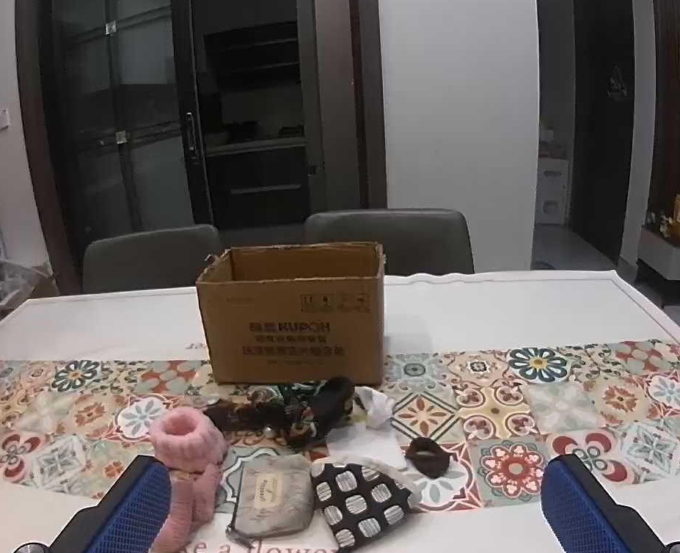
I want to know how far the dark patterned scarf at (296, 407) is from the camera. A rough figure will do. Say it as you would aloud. four hundred ninety-three millimetres
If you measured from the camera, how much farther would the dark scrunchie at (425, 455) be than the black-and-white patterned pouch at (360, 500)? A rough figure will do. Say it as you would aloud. sixty-eight millimetres
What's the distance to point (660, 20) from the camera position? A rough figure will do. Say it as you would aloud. one thousand eight hundred sixty-four millimetres
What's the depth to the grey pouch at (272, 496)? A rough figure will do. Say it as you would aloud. four hundred millimetres
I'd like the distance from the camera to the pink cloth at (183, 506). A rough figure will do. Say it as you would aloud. three hundred sixty-one millimetres
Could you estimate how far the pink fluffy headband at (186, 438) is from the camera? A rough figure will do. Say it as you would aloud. four hundred thirty-two millimetres
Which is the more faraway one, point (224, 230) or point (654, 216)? point (224, 230)
